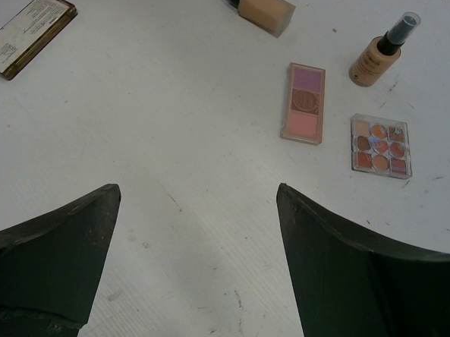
How much do the fingers need to go left or right to get in line with the multi-shade palette at 381,152, in centimeters? right: 20 centimeters
How much do the fingers need to go left or right to get in line with the tan bottle at 381,54, in centimeters? right: 20 centimeters
How much do the fingers need to go left or right to get in line with the pink palette at 303,114, in centimeters? right: 12 centimeters
Compute the distance along the gripper's forward axis from the finger tips to the tan bottle at 381,54. (in centimeters) 23 centimeters
